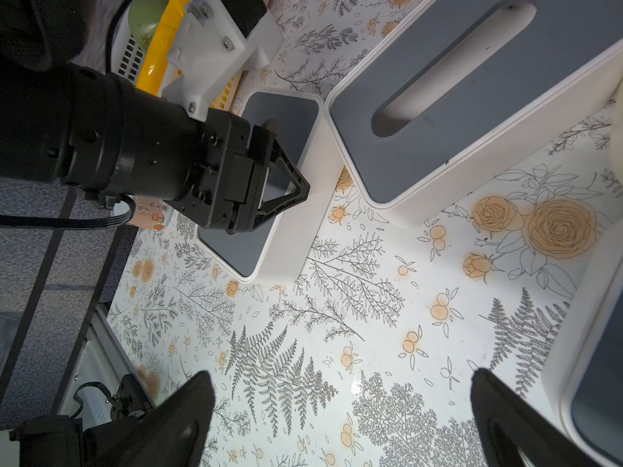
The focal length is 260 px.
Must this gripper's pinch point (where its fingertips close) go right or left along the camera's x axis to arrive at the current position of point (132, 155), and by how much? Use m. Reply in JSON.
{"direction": "left", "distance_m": 0.102}

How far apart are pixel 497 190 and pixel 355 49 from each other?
22.7 centimetres

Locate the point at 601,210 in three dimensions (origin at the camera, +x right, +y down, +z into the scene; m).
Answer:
(0.190, -0.014, 0.151)

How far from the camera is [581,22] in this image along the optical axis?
131mm

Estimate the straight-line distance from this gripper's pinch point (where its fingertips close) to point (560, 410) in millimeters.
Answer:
109

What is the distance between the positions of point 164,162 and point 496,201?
0.23 meters

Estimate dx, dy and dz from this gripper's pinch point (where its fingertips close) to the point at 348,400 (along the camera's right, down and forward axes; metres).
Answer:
(0.023, 0.089, 0.137)

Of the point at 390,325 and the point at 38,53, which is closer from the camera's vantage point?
the point at 38,53

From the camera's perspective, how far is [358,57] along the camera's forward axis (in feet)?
0.99

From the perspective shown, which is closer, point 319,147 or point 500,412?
point 500,412

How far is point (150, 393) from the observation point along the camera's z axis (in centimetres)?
42.3

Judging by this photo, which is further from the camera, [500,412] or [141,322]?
[141,322]

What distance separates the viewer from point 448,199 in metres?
0.20

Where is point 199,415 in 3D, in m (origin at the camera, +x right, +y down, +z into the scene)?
(-0.037, 0.057, 0.092)

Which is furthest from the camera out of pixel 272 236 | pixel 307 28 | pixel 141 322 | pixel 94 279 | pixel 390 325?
pixel 94 279

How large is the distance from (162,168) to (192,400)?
0.388 feet

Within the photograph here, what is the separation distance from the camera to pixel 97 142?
0.443 feet

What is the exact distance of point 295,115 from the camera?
253mm

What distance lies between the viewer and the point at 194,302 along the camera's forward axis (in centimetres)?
40.0

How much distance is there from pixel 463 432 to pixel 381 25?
372 mm

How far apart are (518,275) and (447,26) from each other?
17.6cm

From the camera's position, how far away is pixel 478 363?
0.581 feet

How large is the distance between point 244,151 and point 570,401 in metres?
0.20

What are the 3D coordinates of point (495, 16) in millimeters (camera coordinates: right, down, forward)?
(124, -137, 164)

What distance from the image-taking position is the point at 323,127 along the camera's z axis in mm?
241

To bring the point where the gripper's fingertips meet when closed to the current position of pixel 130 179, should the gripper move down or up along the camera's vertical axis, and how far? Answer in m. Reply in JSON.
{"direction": "up", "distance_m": 0.078}

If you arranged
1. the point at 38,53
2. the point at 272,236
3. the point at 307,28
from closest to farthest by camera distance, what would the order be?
the point at 38,53 → the point at 272,236 → the point at 307,28
